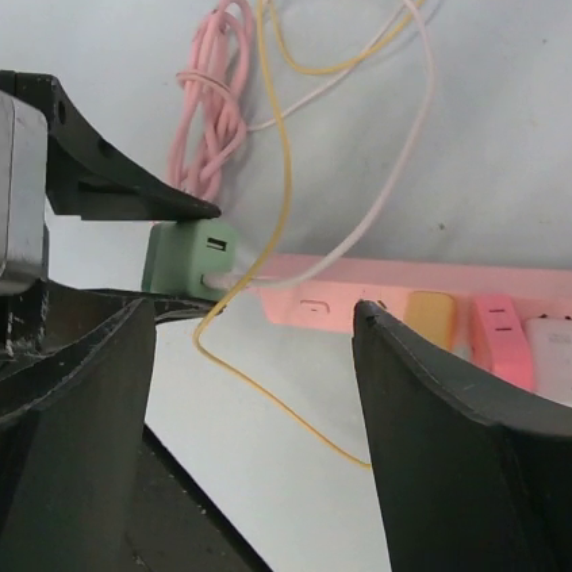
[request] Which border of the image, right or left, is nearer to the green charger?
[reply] left
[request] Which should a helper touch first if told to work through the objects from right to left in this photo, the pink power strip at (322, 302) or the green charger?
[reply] the pink power strip
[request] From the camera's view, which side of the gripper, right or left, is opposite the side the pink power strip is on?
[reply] left
